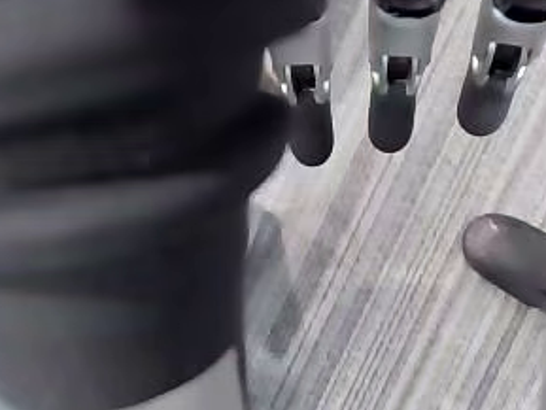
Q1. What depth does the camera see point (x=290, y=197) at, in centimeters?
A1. 66

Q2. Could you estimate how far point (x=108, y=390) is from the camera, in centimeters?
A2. 7

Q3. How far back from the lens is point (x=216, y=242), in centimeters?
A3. 6

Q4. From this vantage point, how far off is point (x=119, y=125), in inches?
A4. 2

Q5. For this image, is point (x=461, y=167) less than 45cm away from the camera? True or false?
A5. false

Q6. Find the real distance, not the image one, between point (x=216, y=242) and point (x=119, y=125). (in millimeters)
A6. 17

